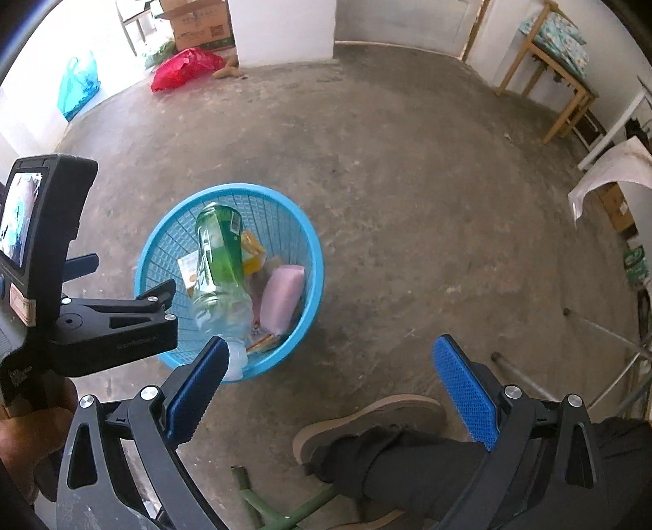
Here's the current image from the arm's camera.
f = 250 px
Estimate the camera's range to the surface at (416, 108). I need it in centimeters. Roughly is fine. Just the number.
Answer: 73
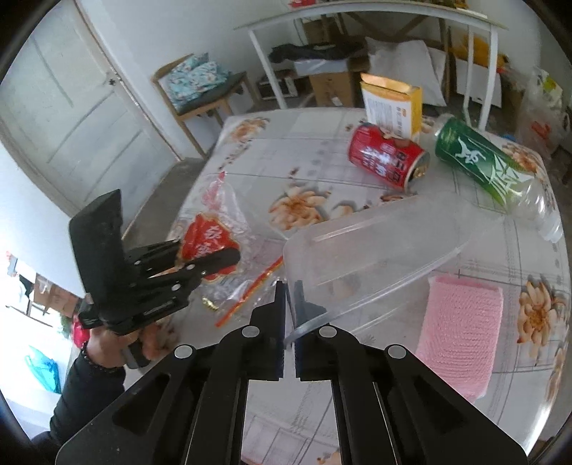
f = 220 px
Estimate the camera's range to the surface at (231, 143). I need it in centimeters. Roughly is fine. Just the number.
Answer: 42
